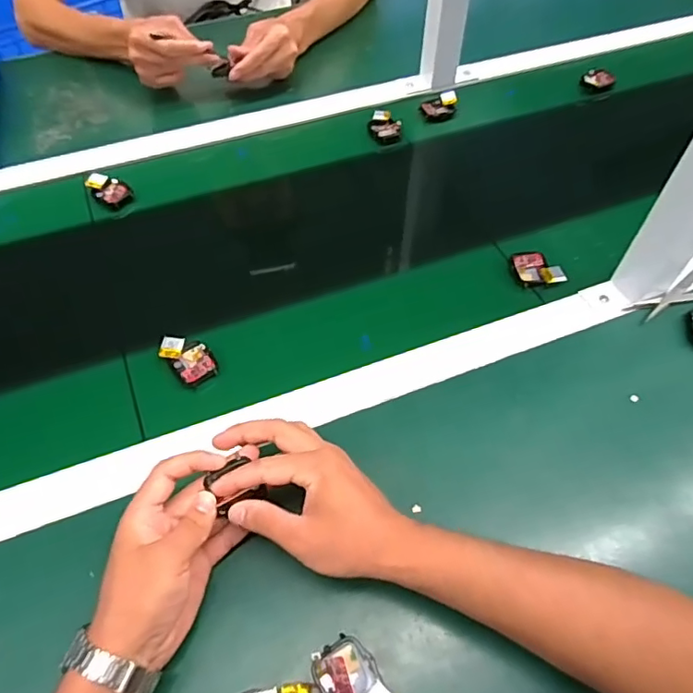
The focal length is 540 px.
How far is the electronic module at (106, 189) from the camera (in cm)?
65.0
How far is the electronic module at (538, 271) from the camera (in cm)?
57.8
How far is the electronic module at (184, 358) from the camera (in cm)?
50.9
